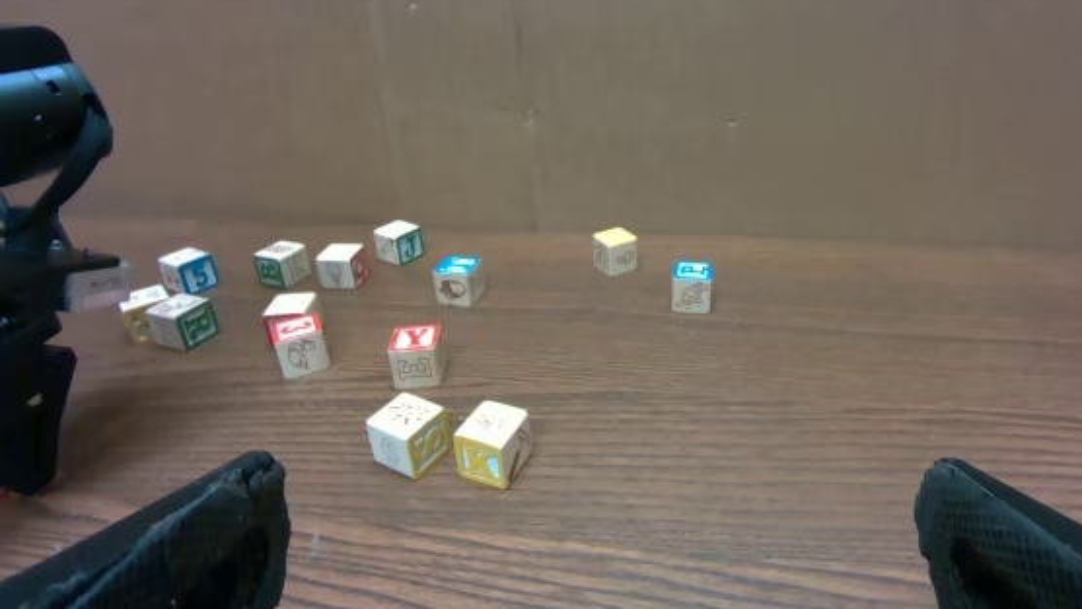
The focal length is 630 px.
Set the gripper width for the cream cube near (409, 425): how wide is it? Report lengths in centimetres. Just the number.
4.4
